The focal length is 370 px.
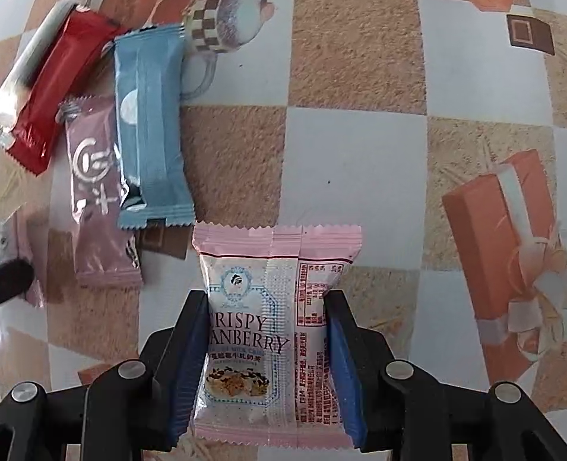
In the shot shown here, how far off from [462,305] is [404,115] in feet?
0.277

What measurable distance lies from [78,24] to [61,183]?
3.51 inches

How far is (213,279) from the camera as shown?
0.362 ft

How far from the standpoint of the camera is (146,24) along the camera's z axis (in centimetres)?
16.3

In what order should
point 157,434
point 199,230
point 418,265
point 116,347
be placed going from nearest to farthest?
point 157,434 < point 199,230 < point 418,265 < point 116,347

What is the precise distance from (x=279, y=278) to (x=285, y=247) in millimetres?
10

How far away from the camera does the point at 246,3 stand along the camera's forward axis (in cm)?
15.5

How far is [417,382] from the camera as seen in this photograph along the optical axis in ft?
0.238

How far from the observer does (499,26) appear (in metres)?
0.135

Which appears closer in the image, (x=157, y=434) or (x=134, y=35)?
(x=157, y=434)

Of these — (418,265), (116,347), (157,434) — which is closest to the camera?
(157,434)

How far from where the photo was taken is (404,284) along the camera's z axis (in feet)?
0.476

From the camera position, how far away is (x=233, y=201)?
15.6 cm

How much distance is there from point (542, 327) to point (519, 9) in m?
0.152

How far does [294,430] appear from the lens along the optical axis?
10.1cm

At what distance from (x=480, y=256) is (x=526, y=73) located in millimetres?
88

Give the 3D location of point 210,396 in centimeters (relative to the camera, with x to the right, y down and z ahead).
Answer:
(-2.3, 5.4, 10.8)

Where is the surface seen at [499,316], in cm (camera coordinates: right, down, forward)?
(9.3, 3.8, 13.6)

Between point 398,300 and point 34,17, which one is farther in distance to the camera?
point 34,17

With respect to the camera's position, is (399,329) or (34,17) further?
(34,17)

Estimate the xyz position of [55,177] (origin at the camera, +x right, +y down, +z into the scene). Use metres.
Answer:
(-0.124, -0.027, 0.170)

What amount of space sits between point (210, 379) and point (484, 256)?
0.384 feet

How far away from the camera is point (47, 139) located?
0.162 meters
